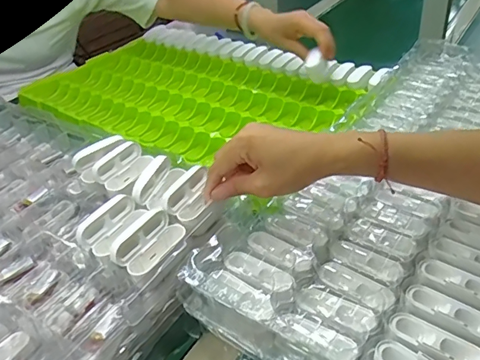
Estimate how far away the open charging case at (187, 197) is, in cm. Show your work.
Opposite edges: (191, 167), (191, 221)
Actual size ≈ 5.3 cm
Size in pixels = 221 − 167 = 54 px
Focal length ≈ 450 px
Depth = focal length × actual size ÷ size in pixels = 450 × 5.3 ÷ 54 = 44.2 cm
